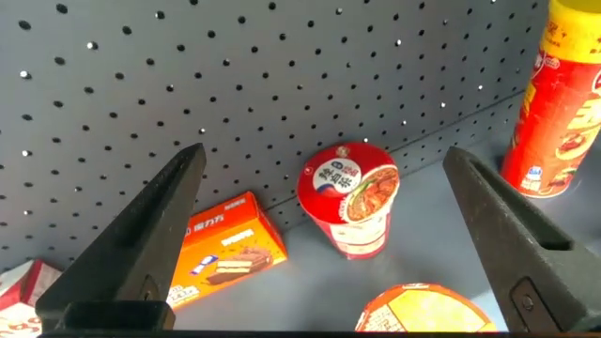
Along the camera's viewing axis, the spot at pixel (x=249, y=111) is 27.9 centimetres out.
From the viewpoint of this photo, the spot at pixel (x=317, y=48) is 25.8 centimetres away.
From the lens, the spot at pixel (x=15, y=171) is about 24.3 centimetres away.
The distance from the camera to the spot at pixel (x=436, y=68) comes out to 31.4 centimetres.
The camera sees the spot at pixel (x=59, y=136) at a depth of 23.6 centimetres.
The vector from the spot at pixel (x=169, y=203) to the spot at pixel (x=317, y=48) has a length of 20.7 centimetres.
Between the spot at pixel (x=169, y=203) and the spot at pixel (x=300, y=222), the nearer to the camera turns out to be the spot at pixel (x=169, y=203).
